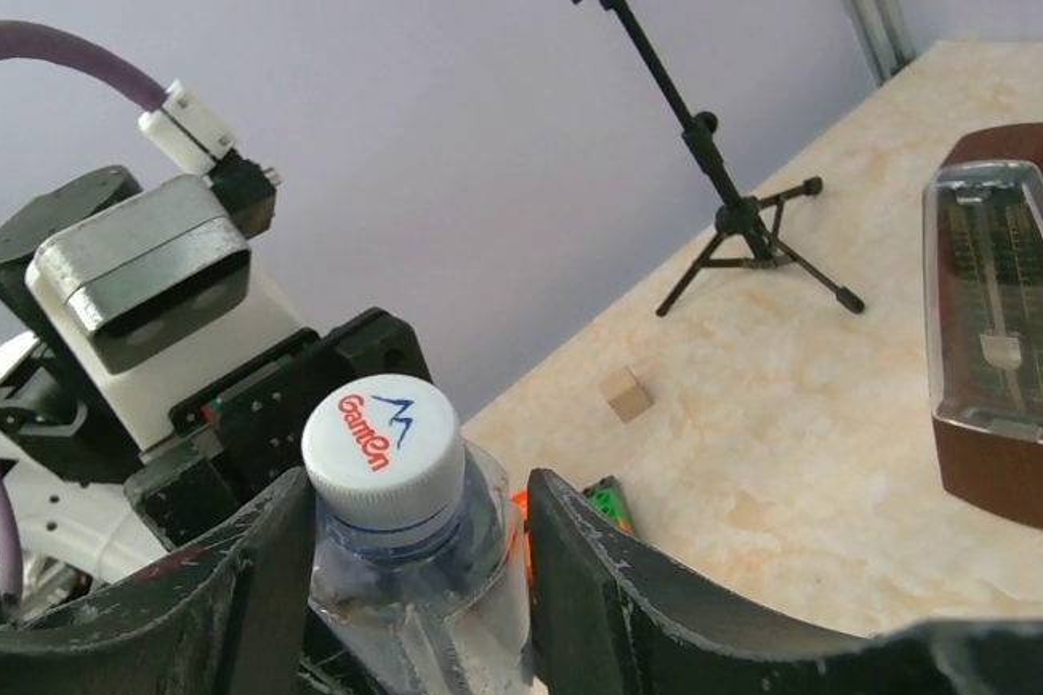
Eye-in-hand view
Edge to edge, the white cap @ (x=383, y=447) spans 2.9 cm.
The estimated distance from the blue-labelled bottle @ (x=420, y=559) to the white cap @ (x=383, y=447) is 2.4 cm.
